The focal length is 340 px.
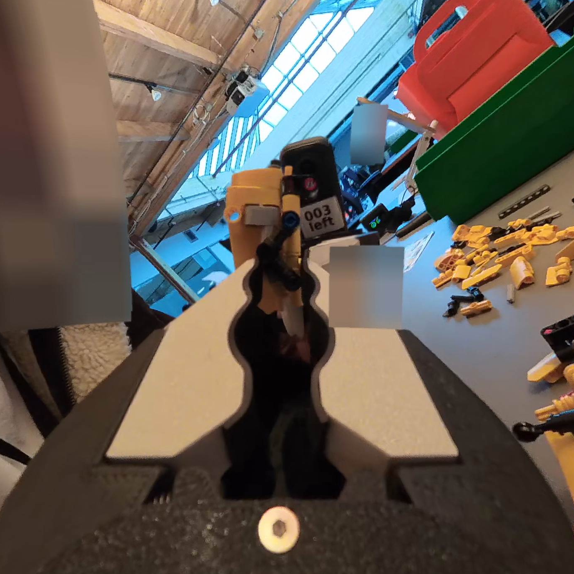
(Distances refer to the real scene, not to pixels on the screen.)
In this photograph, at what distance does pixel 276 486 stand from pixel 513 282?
255 millimetres

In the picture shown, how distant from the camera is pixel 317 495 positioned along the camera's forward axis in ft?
0.721

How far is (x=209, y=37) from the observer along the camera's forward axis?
440.8 centimetres

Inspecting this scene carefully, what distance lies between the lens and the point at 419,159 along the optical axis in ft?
2.143

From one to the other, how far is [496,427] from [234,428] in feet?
0.176

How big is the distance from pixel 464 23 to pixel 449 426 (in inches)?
43.18

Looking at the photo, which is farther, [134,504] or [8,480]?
[8,480]

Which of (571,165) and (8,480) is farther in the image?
(571,165)

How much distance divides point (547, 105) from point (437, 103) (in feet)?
1.901

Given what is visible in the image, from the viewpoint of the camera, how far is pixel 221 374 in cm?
8.0

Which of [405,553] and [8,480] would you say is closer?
[405,553]

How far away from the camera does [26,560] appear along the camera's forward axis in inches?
1.89

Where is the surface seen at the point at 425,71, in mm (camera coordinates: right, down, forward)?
(360, -557, 898)

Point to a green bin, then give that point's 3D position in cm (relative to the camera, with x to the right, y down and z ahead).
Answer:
(534, 140), at (31.0, -18.2, 43.0)

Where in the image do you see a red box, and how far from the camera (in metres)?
(469, 63), 0.865 metres

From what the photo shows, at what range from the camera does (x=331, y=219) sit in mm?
306

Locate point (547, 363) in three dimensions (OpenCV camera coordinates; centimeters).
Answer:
(14.6, 4.4, 18.8)

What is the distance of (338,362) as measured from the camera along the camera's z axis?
0.084 metres

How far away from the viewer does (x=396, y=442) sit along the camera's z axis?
0.065 m
